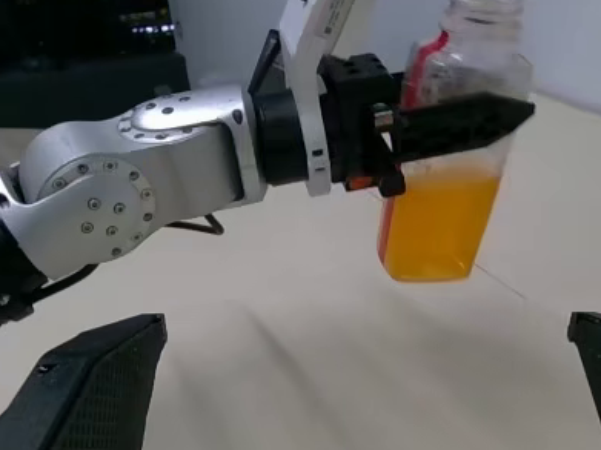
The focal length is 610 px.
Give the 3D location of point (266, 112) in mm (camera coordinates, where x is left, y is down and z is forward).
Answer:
(14, -49, 274)

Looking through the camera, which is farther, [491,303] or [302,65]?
[491,303]

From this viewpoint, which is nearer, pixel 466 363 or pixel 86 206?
pixel 86 206

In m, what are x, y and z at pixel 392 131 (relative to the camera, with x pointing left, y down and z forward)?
(-0.042, -0.041, 0.272)

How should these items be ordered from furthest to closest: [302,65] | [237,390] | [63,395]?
1. [237,390]
2. [302,65]
3. [63,395]

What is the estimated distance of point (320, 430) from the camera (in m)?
0.304

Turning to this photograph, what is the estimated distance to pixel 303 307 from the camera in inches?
15.94

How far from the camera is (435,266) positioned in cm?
35.9

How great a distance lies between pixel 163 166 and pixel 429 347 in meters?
0.191

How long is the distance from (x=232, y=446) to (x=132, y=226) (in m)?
0.124

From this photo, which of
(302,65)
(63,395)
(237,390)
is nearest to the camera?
(63,395)

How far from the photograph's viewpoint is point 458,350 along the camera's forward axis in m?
0.348

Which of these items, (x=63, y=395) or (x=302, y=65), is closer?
(x=63, y=395)

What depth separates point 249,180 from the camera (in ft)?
0.908

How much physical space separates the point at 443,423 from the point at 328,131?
0.158 meters

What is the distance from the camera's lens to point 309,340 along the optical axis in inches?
14.69

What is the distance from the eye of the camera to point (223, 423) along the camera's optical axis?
0.315 metres

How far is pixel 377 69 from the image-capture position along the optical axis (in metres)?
0.276

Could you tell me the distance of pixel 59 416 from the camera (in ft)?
0.213

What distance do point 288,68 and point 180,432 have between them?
0.192 m

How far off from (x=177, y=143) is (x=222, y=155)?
0.069ft

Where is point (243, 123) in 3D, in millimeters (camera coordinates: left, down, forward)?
(24, -43, 268)

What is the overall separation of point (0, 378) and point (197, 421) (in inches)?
5.48
